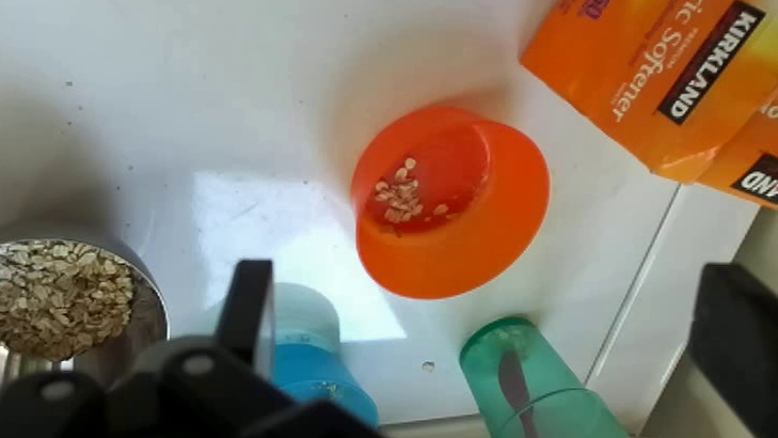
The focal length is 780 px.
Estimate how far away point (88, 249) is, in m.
0.426
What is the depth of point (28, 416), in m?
0.102
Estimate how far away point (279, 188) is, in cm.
45.9
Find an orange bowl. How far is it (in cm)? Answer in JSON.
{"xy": [451, 173], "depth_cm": 47.4}
